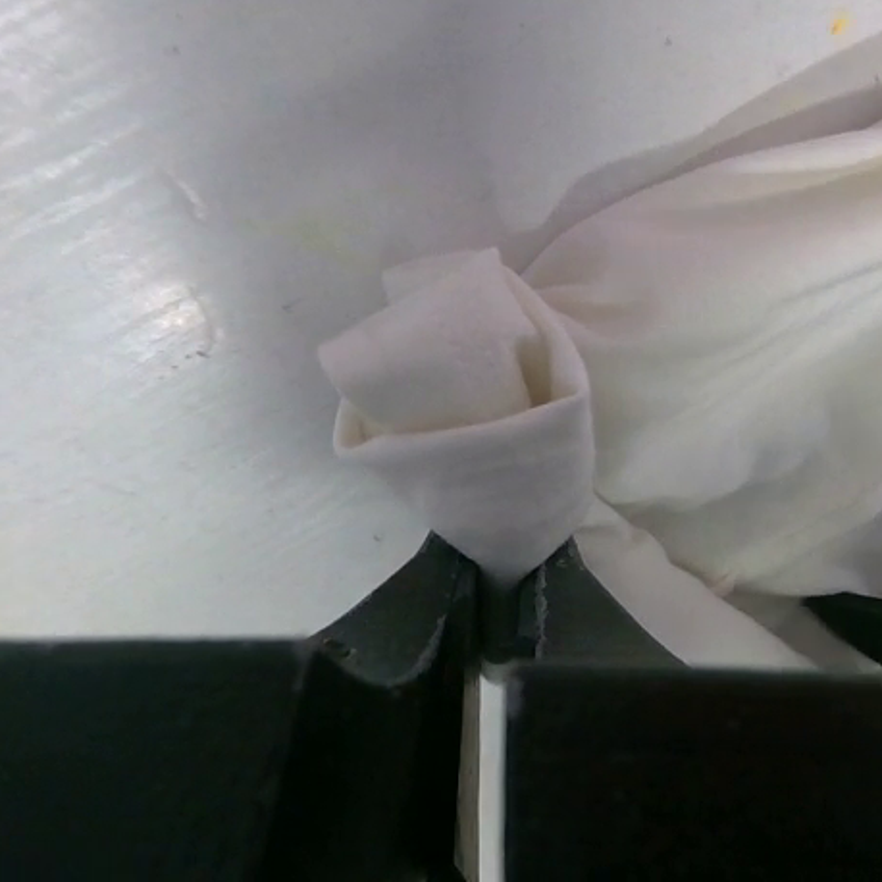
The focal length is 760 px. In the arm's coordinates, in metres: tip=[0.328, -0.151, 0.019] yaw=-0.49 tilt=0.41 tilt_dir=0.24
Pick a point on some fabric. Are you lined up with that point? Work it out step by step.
Fabric: at (752, 382)
Spot straight below the gripper: (505, 489)
Offset right in the image: about 0.051 m
Offset up in the image: about 0.019 m
Image right, in the arm's axes = (cos(yaw), sin(yaw)) = (cos(-0.49), sin(-0.49)) = (0.882, -0.471)
Image up, in the arm's axes = (-sin(yaw), cos(yaw)) = (0.471, 0.882)
Move = offset right * image right + offset up * image up = 0.051 * (0.882, -0.471) + 0.019 * (0.471, 0.882) = (0.054, -0.007) m
Goal = tip + move = (0.328, -0.151) + (0.054, -0.007) = (0.382, -0.158) m
Distance to move = sqrt(0.054^2 + (-0.007)^2) = 0.054 m
Lined up (within 0.02 m)? 0.054 >= 0.02, so no
